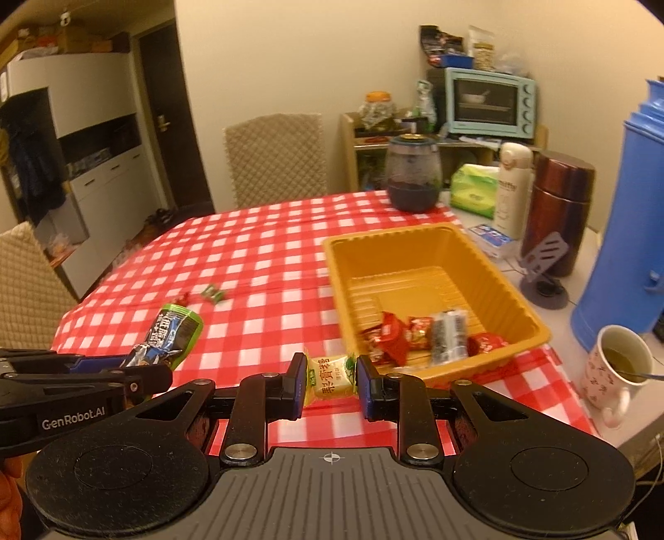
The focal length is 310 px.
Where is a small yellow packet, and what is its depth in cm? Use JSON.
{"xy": [330, 376], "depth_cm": 13.2}
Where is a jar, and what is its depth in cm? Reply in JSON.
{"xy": [413, 171], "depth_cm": 59.7}
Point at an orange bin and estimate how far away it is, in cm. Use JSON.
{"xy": [420, 271], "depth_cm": 47.4}
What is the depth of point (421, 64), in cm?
116.0
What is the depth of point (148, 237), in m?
2.475
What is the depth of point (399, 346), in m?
0.329
